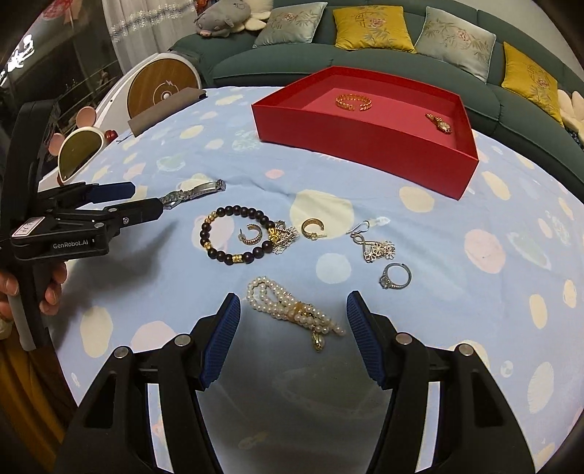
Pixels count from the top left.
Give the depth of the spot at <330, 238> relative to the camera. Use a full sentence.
The z-distance from the camera to the spot at <330, 238> is 16.5cm.

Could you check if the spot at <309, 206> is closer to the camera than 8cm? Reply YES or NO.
NO

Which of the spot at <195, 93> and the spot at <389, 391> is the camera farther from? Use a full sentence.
Seen from the camera, of the spot at <195, 93> and the spot at <389, 391> the further one is the spot at <195, 93>.

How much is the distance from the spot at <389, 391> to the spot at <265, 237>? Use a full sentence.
The distance from the spot at <389, 391> to the spot at <265, 237> is 13.9cm.

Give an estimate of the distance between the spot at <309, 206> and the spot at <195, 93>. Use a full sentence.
Measured point to point, the spot at <309, 206> and the spot at <195, 93> are 48.9cm apart.

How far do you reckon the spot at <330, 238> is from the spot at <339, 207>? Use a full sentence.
The spot at <339, 207> lies at a distance from the spot at <330, 238> of about 3.0cm.

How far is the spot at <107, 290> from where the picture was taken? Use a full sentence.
The distance between the lens and the spot at <107, 290> is 15.8cm.

